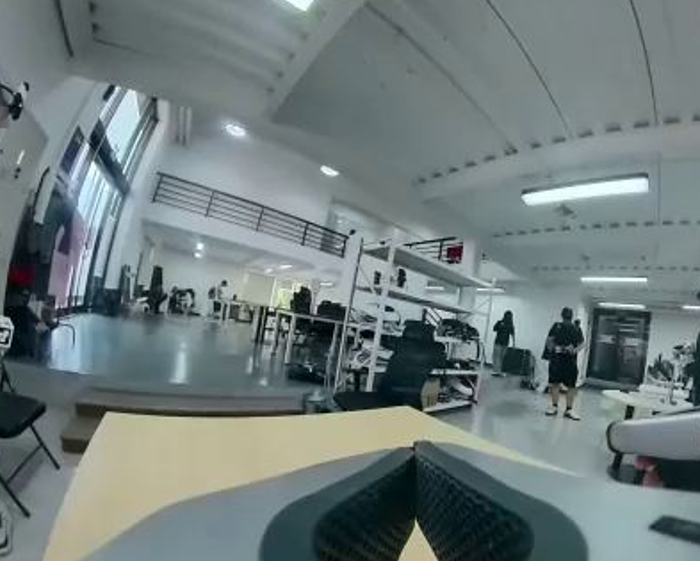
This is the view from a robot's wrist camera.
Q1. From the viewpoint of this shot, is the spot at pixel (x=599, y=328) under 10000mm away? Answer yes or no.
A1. Yes

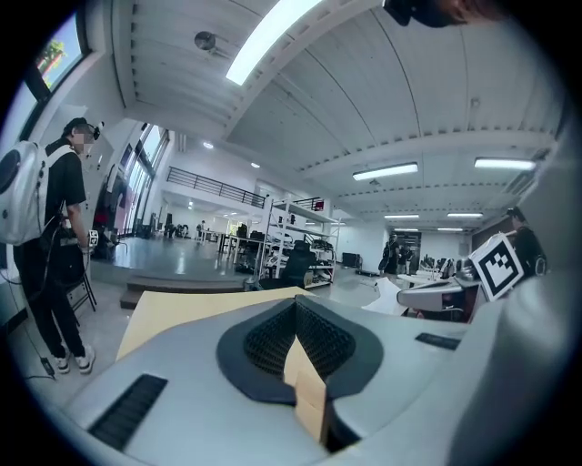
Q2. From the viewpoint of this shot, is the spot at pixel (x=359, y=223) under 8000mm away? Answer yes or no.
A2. Yes

